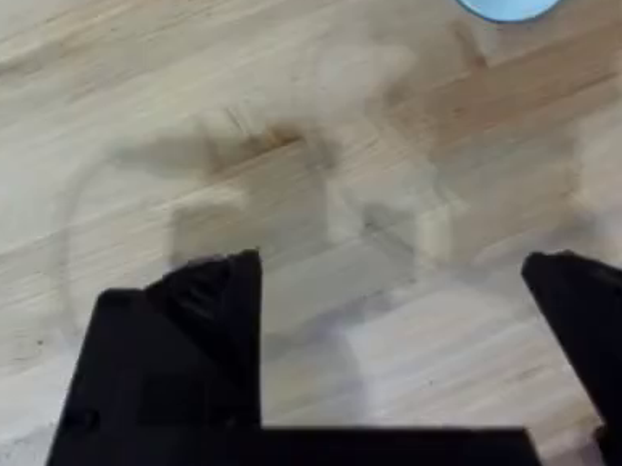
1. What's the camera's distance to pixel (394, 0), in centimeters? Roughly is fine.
Pixel (394, 0) sits about 47 centimetres away.
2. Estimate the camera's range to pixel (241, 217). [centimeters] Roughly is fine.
Pixel (241, 217) sits about 46 centimetres away.
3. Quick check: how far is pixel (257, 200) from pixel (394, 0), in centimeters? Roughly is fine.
The distance is about 19 centimetres.
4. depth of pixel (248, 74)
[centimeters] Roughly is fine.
Around 46 centimetres.
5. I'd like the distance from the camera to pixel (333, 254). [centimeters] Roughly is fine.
48 centimetres, roughly.
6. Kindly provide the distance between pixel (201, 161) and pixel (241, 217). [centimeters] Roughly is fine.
Just about 5 centimetres.
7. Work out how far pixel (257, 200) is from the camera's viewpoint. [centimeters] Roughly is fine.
47 centimetres or so.
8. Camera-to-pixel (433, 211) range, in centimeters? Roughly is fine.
Approximately 49 centimetres.
